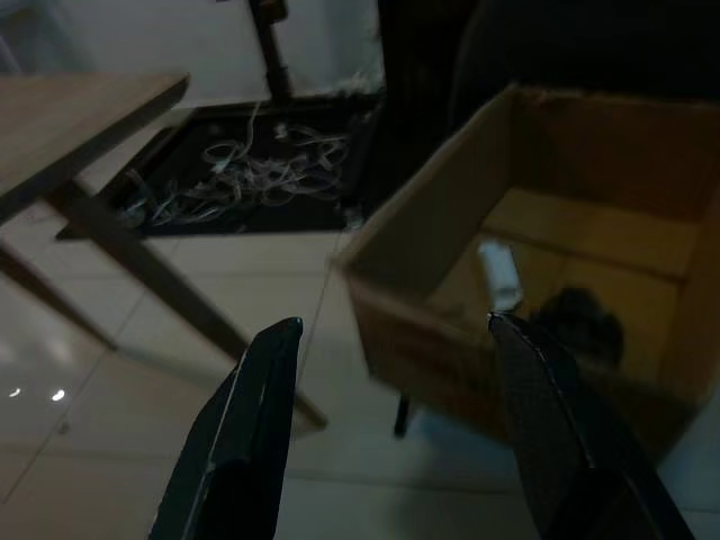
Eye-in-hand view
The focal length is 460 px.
### The surface at <656, 334> vs the surface at <262, 183>: is the first one farther from the camera? Yes or no?
No

### How far do you reckon the surface at <523, 129> is from the surface at <262, 183> (cm)? Leave out the unit.
108.0

### Identify the one closer to the camera: the surface at <523, 129> or the surface at <378, 426>.
surface at <523, 129>

